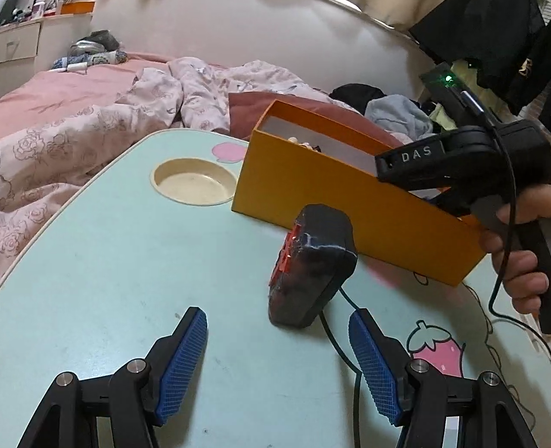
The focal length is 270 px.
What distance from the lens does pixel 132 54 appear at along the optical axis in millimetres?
991

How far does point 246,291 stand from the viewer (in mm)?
145

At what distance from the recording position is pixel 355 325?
106mm

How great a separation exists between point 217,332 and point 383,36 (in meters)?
1.466

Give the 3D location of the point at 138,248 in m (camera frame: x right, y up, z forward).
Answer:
(-0.081, -0.013, 0.141)

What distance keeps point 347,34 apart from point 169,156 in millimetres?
1260

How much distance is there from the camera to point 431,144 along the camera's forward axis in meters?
0.138

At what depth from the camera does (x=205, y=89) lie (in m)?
0.642

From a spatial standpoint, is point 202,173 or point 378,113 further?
point 378,113

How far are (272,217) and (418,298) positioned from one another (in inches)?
5.43

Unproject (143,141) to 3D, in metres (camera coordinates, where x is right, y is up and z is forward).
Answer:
(-0.136, 0.088, 0.241)

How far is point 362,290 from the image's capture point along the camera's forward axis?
0.582 ft

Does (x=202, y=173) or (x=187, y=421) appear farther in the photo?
(x=202, y=173)

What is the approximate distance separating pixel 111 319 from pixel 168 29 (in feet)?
4.623

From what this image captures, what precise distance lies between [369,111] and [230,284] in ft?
3.869

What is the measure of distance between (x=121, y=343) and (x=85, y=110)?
35.2 centimetres

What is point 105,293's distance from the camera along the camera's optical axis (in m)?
0.112

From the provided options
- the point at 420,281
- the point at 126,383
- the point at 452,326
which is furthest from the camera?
the point at 420,281

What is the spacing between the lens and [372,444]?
90 mm

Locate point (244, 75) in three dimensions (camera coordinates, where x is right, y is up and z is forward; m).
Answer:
(-0.102, 0.502, 0.793)

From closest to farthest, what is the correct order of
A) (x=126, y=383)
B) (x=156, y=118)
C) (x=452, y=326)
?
1. (x=126, y=383)
2. (x=452, y=326)
3. (x=156, y=118)

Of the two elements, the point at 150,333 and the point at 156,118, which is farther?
the point at 156,118

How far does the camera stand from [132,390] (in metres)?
0.056
